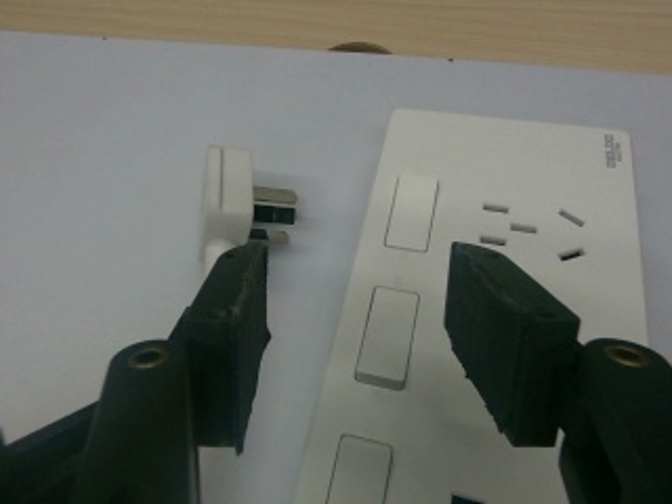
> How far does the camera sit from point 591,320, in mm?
Looking through the camera, point 591,320 is about 131mm away.
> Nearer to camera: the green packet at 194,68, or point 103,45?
I don't see a green packet.
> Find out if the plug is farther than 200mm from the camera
No.
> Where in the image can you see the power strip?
511,240
